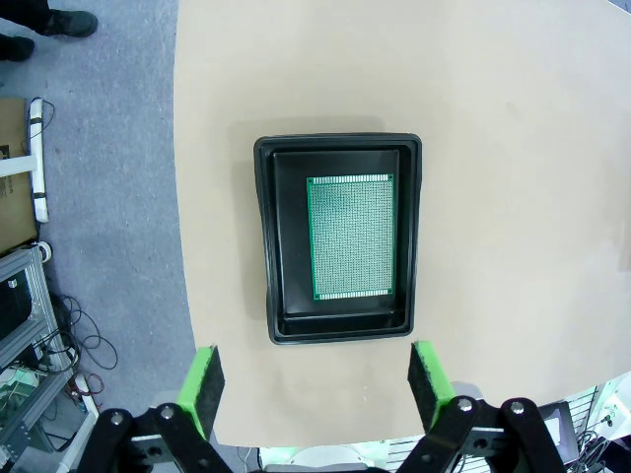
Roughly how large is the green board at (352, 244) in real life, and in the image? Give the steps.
Real size ≈ 11.9 cm
Edge pixels: (349, 175), (355, 297)
Size in the image = √((355 - 349)² + (297 - 175)²) = 122 px
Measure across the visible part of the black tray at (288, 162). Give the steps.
Real size ≈ 13.0 cm
Edge pixels: (264, 240), (416, 234)
Size in the image = √((416 - 264)² + (240 - 234)²) = 152 px
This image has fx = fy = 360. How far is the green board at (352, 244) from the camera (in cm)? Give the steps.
Distance from the camera = focal length × real size / size in the image = 360 × 11.9 / 122 = 35.1 cm
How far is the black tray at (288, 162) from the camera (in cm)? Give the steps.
Distance from the camera = focal length × real size / size in the image = 360 × 13.0 / 152 = 30.8 cm
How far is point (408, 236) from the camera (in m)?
0.30
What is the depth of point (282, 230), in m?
0.32
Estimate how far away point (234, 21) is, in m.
0.27
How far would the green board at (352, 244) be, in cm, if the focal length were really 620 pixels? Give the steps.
Distance from the camera = focal length × real size / size in the image = 620 × 11.9 / 122 = 60.5 cm
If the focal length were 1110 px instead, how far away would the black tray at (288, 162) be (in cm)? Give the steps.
Distance from the camera = focal length × real size / size in the image = 1110 × 13.0 / 152 = 94.9 cm
